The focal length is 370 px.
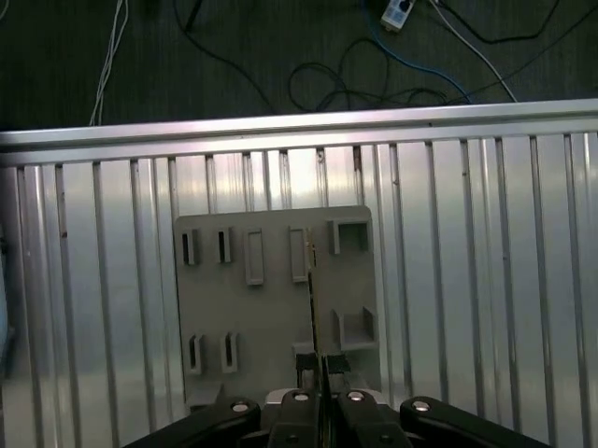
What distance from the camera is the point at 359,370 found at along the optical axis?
1.292 feet

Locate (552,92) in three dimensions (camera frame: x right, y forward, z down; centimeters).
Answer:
(90.1, 129.1, -48.3)

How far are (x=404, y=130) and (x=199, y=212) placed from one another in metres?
0.238

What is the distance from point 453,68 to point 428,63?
0.090 meters

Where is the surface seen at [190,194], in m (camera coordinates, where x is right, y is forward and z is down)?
(-0.114, 0.394, -0.037)

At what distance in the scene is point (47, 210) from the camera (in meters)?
0.388

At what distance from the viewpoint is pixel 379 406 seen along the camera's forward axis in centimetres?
11.0

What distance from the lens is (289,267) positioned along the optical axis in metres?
0.389

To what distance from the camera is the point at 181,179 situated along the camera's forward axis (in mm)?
394

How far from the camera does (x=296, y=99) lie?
49.31 inches

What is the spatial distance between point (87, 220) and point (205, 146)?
0.148 metres

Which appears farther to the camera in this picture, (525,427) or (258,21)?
(258,21)

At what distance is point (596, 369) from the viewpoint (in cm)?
41.0

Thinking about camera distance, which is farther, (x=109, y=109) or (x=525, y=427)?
(x=109, y=109)

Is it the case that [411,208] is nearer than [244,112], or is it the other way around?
[411,208]

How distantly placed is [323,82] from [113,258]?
1.054 m

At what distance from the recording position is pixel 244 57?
124.7cm

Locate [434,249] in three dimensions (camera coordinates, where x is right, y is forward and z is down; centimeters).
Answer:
(15.2, 40.8, 2.2)

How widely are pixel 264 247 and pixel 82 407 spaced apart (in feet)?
0.848

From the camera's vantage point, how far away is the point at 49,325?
38.7cm

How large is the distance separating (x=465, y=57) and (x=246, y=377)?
4.349 ft
